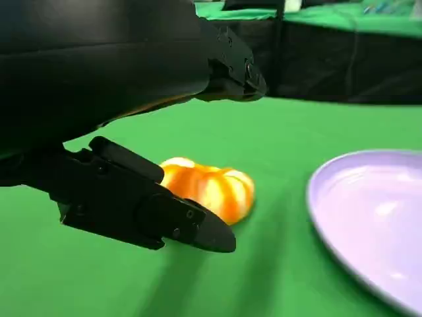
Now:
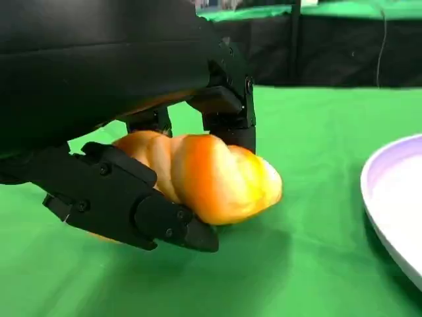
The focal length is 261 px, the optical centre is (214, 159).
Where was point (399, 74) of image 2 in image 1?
[365, 80]
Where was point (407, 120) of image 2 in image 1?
[353, 134]
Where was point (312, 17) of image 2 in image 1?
[293, 23]
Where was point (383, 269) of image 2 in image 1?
[314, 238]
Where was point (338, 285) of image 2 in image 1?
[288, 247]
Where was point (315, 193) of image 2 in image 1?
[281, 191]
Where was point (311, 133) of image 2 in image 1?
[283, 142]
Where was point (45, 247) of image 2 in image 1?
hidden
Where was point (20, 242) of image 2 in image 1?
hidden
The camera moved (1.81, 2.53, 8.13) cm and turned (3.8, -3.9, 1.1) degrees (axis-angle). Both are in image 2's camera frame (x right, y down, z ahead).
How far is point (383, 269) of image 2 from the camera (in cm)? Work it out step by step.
Match in image 1: (314, 238)
Lens distortion: small
With the camera's turn undone = (314, 238) rotated by (-3.8, 3.9, -1.1) degrees = (339, 258)
Parallax in x = 339 - 383 = -44 px
Pixels from centre = 339 - 214 = 125 px
Depth = (focal length × move right - pixels from centre × move ahead) / parallax = (261 × 1.81 - 125 × 8.13) / (-44) = (472.41 - 1016.25) / (-44) = -543.84 / (-44) = 12.4 cm
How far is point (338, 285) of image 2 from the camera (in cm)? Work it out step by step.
Match in image 1: (288, 247)
Lens distortion: small
With the camera's turn undone = (288, 247) rotated by (-3.8, 3.9, -1.1) degrees = (312, 267)
Parallax in x = 312 - 338 = -26 px
Pixels from centre = 312 - 214 = 98 px
Depth = (focal length × move right - pixels from centre × move ahead) / parallax = (261 × 1.81 - 98 × 8.13) / (-26) = (472.41 - 796.74) / (-26) = -324.33 / (-26) = 12.5 cm
